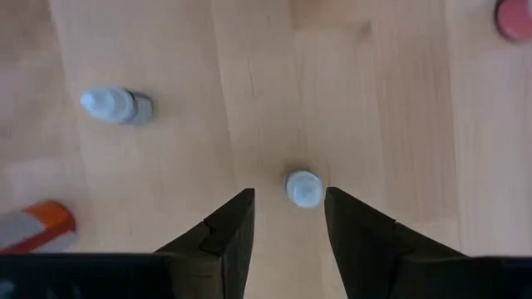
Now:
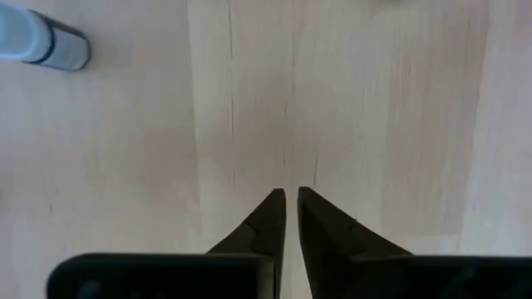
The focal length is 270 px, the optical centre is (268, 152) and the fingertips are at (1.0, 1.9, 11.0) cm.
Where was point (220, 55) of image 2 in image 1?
[245, 96]
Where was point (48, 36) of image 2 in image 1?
[133, 104]
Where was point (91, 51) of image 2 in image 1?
[154, 107]
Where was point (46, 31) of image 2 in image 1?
[132, 101]
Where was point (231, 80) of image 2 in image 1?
[255, 113]
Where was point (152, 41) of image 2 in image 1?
[197, 93]
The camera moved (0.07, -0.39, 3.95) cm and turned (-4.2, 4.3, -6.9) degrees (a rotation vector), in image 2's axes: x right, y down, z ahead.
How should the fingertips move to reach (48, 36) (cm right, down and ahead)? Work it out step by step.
Same point in image 1: (133, 104)
Lens distortion: small
With the camera's turn undone = (133, 104) rotated by (4.2, -4.3, 6.9) degrees = (112, 63)
Disparity in x = 112 - 48 = 64 px
Pixels from centre = 112 - 268 = -156 px
Depth = (focal length * move right - pixels from centre * move ahead) / disparity = (270 * 0.07 - (-156) * 3.95) / 64 = (18.9 - (-616.2)) / 64 = 635.1 / 64 = 9.9 cm
Right of the camera = (x - centre x) * depth / focal length = (48 - 268) * 9.9 / 270 = -8.1 cm
Down from the camera = (y - centre y) * depth / focal length = (36 - 152) * 9.9 / 270 = -4.3 cm
From the fingertips = (right, down, depth) - fingertips = (-8.1, -4.3, 9.9) - (1.0, 1.9, 11.0) = (-9.1, -6.2, -1.1) cm
Between the fingers? no
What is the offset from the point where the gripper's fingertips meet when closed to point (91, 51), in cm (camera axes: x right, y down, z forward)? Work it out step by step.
Same point in image 1: (154, 107)
Lens distortion: small
With the camera's turn undone = (154, 107) rotated by (4.2, -4.3, 6.9) degrees = (135, 69)
Disparity in x = 135 - 91 = 44 px
Pixels from centre = 135 - 268 = -133 px
Depth = (focal length * move right - pixels from centre * move ahead) / disparity = (270 * 0.07 - (-133) * 3.95) / 44 = (18.9 - (-525.35)) / 44 = 544.25 / 44 = 12.4 cm
Right of the camera ≈ -8.3 cm
Down from the camera ≈ -4.7 cm
From the fingertips = (right, down, depth) - fingertips = (-8.3, -4.7, 12.4) - (1.0, 1.9, 11.0) = (-9.3, -6.6, 1.4) cm
Between the fingers? no
